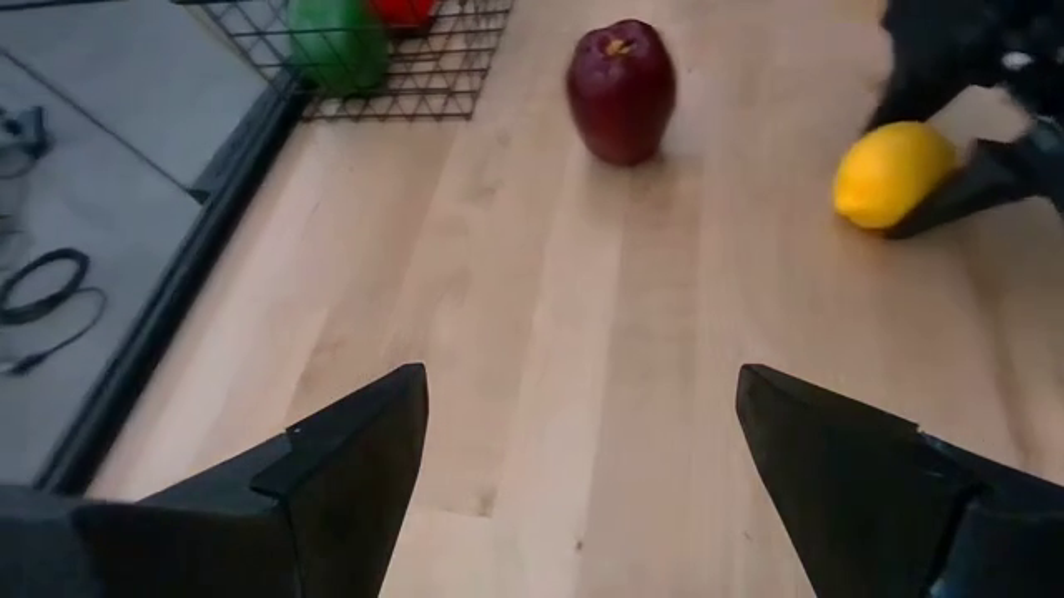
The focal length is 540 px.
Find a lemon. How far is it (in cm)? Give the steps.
Pixel: (900, 160)
Edge pixels: (857, 141), (917, 201)
Size in the image = √((917 - 857)² + (201 - 141)²) = 85 px
Real size ≈ 4.5 cm
Distance from the camera = focal length × real size / size in the image = 540 × 4.5 / 85 = 28.6 cm
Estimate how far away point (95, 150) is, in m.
2.14
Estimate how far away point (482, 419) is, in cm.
29.6
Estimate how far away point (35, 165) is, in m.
2.17
